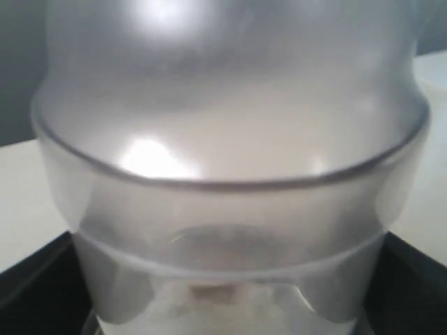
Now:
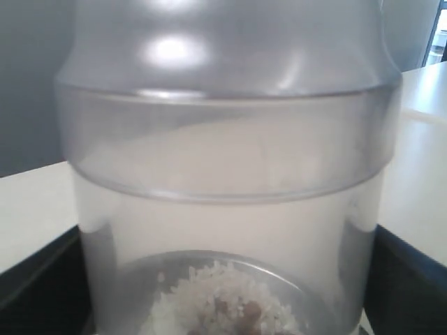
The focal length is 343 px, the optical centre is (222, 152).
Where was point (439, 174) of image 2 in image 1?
out of view
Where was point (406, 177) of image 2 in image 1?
[426, 159]
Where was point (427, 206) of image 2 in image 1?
[441, 191]
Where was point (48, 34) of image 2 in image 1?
out of view
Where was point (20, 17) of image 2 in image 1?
out of view
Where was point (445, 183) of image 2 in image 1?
out of view
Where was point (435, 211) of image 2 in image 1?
out of view
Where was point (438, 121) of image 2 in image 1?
out of view
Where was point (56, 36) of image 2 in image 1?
out of view
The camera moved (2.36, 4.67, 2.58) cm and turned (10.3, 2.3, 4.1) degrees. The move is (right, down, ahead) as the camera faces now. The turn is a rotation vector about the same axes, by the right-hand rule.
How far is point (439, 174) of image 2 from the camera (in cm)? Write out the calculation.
In image 1: out of view, so can't triangulate
Estimated depth ≈ 50.8 cm
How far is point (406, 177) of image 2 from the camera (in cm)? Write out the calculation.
In image 1: (426, 159)
Lens distortion: small
Corrected for the turn = (426, 159) rotated by (-10.3, -2.3, -4.1) degrees = (413, 206)
Disparity in y = 206 - 177 = 29 px
Pixels from centre = 206 - 152 = 54 px
Depth = (focal length * move down - pixels from centre * move ahead) / disparity = (343 * 4.67 - 54 * 2.58) / 29 = (1601.81 - 139.32) / 29 = 1462.49 / 29 = 50.4 cm
